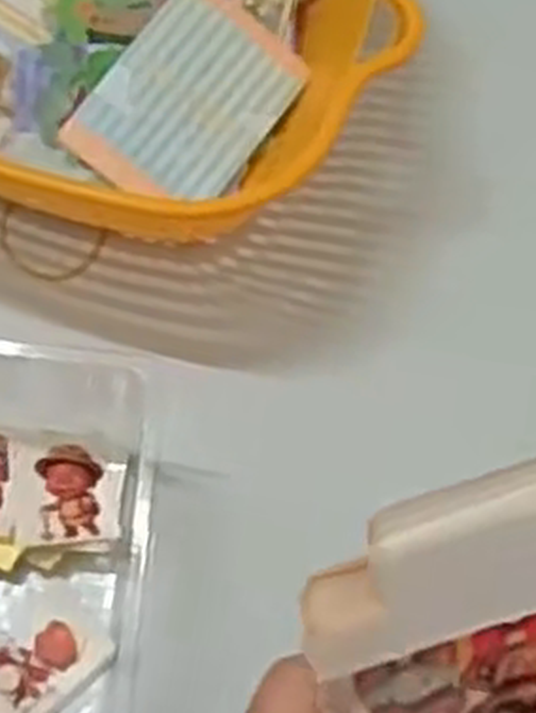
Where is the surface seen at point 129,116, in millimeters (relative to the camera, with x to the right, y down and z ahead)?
(-53, -93, 443)

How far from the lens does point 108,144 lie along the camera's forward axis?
441 mm

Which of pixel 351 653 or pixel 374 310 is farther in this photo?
pixel 374 310

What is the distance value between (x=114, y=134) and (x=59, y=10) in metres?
0.055

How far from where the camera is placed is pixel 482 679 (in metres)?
0.297

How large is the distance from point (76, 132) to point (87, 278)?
0.056 metres

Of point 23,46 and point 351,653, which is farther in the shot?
point 23,46

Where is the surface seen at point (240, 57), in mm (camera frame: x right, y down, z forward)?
(-10, -117, 450)

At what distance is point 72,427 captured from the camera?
417 mm

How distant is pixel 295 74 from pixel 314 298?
3.61 inches

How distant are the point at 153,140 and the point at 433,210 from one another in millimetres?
117

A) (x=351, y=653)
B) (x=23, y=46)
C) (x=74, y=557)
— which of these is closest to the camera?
(x=351, y=653)

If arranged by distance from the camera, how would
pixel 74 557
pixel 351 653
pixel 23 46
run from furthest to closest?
pixel 23 46 > pixel 74 557 > pixel 351 653

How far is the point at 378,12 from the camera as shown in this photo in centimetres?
41.0

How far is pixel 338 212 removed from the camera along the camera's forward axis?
0.464 metres

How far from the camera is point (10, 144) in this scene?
0.440 metres

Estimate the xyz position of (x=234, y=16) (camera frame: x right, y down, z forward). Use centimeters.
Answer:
(-1.3, -13.6, 45.5)

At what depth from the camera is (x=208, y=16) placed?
0.449 meters

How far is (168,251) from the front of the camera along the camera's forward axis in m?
0.456

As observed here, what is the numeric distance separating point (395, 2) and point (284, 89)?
0.067 m

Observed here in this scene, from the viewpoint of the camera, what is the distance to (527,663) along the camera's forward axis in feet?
0.973

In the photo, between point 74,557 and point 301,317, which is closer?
point 74,557

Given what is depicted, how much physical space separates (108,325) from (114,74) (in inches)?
3.85
